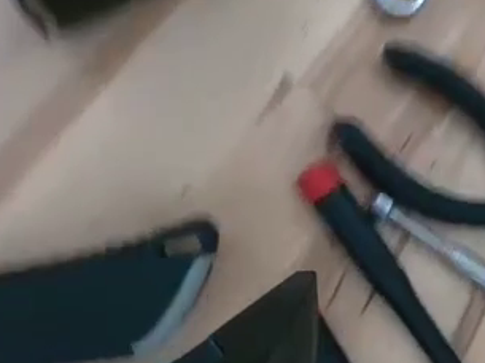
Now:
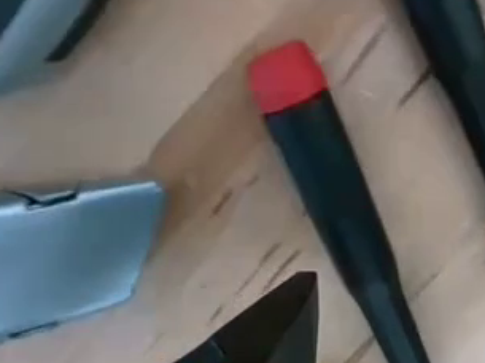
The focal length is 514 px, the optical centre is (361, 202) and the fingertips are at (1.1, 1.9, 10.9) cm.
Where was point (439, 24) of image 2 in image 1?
[372, 263]
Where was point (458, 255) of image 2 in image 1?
out of view
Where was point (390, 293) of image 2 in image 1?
out of view
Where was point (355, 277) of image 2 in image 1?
out of view
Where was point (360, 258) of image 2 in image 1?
out of view
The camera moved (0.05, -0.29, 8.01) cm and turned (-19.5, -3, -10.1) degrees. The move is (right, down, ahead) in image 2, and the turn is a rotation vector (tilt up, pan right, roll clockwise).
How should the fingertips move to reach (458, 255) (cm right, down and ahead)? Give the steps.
Match in image 1: out of view, so can't triangulate
Depth ≈ 12.1 cm
Right of the camera = (x - centre x) · depth / focal length = (458 - 361) · 12.1 / 514 = 2.3 cm
Down from the camera = (y - centre y) · depth / focal length = (255 - 202) · 12.1 / 514 = 1.2 cm
Offset = (right, down, depth) - fingertips = (2.3, 1.2, 12.1) - (1.1, 1.9, 10.9) = (1.2, -0.7, 1.2) cm
Between the fingers? maybe
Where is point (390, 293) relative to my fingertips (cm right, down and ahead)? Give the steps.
Match in image 1: out of view, so can't triangulate
Depth ≈ 11.2 cm
Right of the camera = (x - centre x) · depth / focal length = (390 - 361) · 11.2 / 514 = 0.6 cm
Down from the camera = (y - centre y) · depth / focal length = (293 - 202) · 11.2 / 514 = 2.0 cm
Offset = (right, down, depth) - fingertips = (0.6, 2.0, 11.2) - (1.1, 1.9, 10.9) = (-0.5, 0.1, 0.3) cm
Between the fingers? yes
